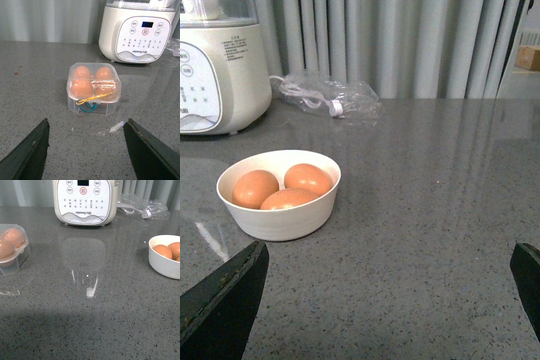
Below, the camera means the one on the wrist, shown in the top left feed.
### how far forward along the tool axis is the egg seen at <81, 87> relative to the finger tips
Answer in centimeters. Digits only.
15.2

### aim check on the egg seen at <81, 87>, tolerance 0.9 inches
no

